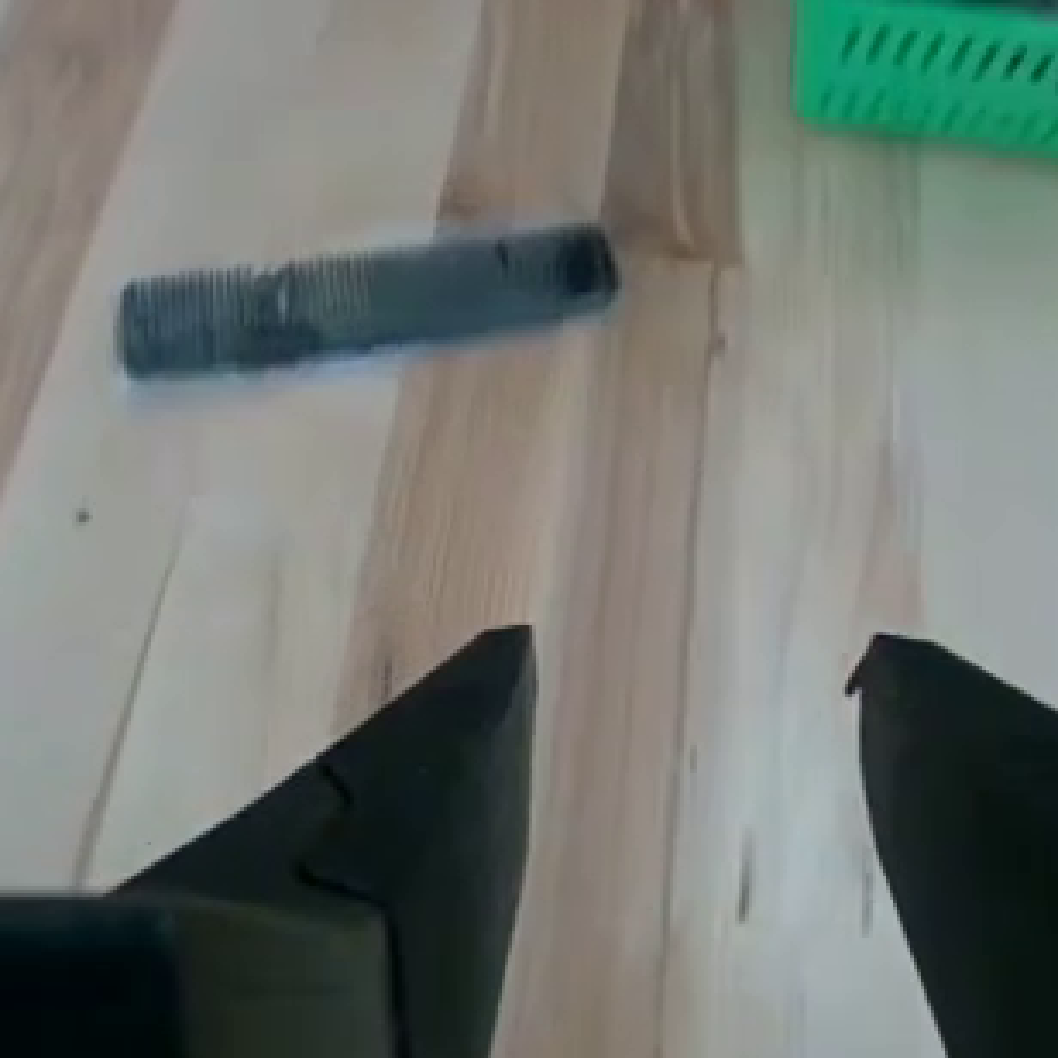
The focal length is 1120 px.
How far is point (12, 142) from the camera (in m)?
0.301
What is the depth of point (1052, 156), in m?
0.320
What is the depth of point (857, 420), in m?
0.284
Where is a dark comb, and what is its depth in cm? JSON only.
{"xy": [472, 286], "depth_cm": 29.1}
